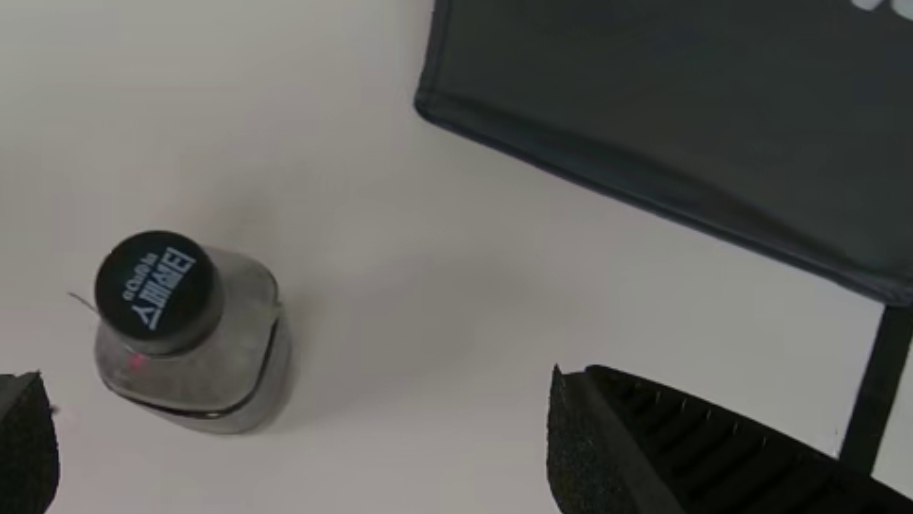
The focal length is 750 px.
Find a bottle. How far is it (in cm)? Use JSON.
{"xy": [191, 344], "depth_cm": 24.3}
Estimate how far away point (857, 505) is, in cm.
7.8
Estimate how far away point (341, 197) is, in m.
0.421
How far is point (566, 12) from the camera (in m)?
0.311
